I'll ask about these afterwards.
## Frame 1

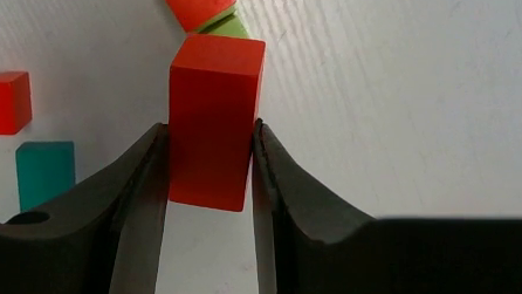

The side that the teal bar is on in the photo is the left.
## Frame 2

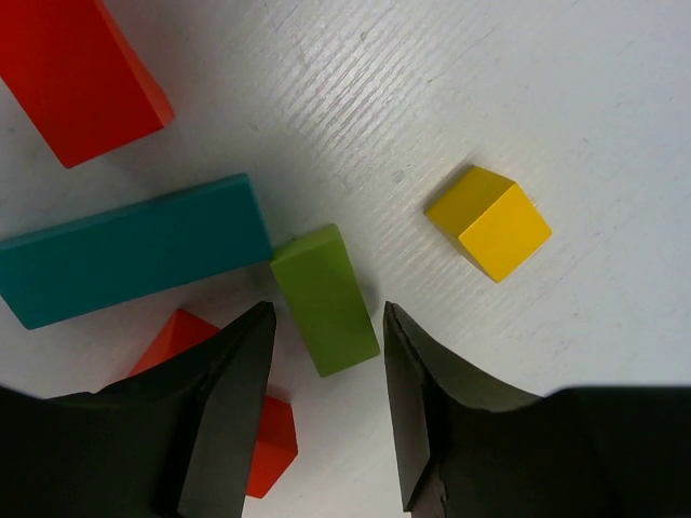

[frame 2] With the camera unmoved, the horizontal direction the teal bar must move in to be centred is right.
